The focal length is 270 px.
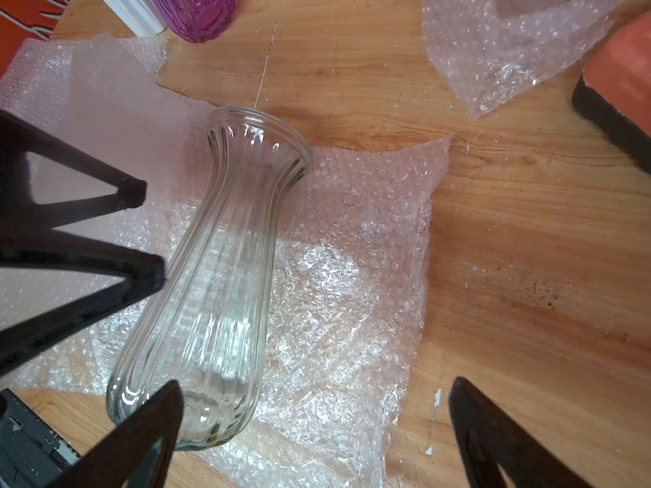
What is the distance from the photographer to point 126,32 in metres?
0.46

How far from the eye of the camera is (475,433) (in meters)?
0.08

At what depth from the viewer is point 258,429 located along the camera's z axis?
0.768 ft

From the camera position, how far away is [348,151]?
10.88 inches

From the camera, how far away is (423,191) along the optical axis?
0.25 m

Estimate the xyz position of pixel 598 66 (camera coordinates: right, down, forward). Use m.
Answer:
(0.189, -0.115, 0.192)

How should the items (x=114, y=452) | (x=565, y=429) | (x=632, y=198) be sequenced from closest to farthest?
1. (x=114, y=452)
2. (x=565, y=429)
3. (x=632, y=198)

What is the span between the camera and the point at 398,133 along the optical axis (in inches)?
10.56

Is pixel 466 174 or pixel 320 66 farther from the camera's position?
pixel 320 66

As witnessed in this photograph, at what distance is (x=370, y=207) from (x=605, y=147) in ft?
0.61

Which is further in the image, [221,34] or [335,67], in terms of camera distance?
[221,34]

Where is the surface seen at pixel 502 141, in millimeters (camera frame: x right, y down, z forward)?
(153, -83, 240)

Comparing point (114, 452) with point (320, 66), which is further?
point (320, 66)

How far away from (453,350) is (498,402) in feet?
0.13

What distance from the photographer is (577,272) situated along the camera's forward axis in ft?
0.67

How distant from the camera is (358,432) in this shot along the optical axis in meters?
0.21

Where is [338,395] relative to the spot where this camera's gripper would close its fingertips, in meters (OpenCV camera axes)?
(0.012, 0.065, 0.128)

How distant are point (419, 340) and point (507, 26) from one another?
229mm

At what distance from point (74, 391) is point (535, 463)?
1.358ft

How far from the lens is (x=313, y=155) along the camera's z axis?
28.7cm

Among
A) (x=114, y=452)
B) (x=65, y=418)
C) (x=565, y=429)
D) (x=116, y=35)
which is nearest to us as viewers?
(x=114, y=452)

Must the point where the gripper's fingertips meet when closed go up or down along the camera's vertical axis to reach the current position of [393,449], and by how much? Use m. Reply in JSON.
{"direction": "down", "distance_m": 0.092}

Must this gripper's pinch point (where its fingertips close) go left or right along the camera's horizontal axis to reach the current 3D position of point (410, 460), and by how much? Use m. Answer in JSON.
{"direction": "right", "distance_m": 0.063}

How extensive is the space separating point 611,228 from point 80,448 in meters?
0.51

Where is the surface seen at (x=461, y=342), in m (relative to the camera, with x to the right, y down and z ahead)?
(0.103, 0.069, 0.211)

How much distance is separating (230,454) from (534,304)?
0.27 metres

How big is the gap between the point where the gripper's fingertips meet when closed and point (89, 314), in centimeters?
9.6
